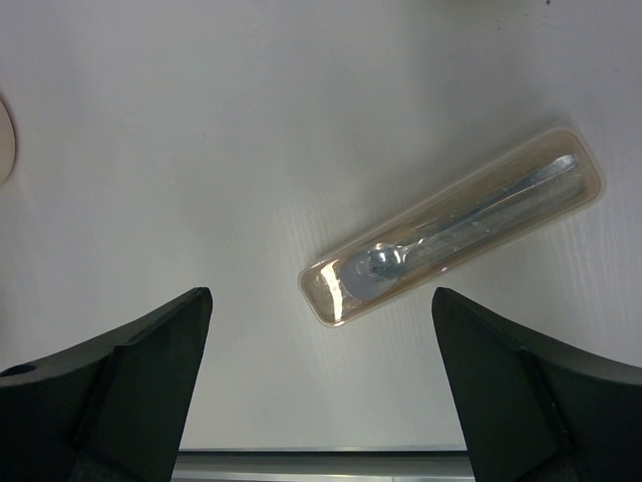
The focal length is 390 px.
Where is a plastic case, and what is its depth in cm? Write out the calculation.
Pixel: (547, 178)
Edge pixels: (312, 306), (591, 154)
Apparent size = sqrt((591 - 312)^2 + (306 - 154)^2) = 318 px
Real size ≈ 20.1 cm
Depth = focal length * real size / apparent size = 390 * 20.1 / 318 = 24.7 cm
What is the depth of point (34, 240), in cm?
40.1
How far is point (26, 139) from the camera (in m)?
0.37
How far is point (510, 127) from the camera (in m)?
0.25
